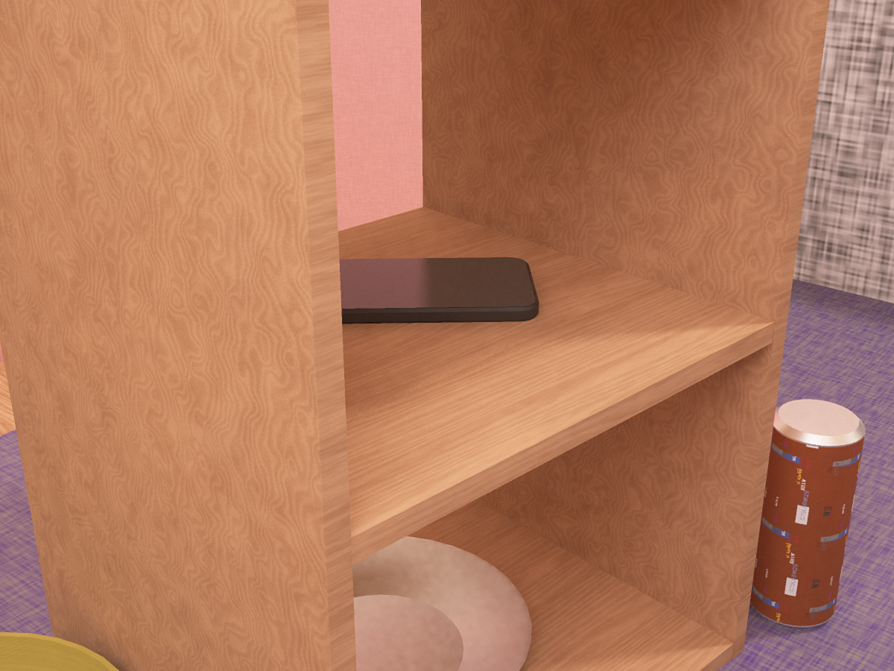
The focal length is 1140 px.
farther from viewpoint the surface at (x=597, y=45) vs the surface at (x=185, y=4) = The surface at (x=597, y=45)
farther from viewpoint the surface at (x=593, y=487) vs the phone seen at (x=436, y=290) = The surface at (x=593, y=487)
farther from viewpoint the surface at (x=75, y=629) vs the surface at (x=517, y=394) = The surface at (x=75, y=629)
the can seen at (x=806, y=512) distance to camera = 656 millimeters
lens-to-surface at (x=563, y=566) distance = 732 millimeters
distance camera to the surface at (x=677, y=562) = 678 millimeters
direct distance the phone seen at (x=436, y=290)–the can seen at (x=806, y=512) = 254 millimeters
